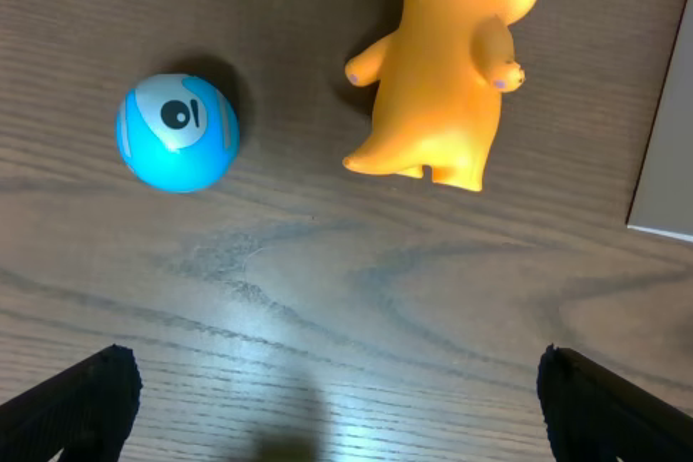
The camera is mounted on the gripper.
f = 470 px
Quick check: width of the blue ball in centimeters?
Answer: About 5.6 cm.
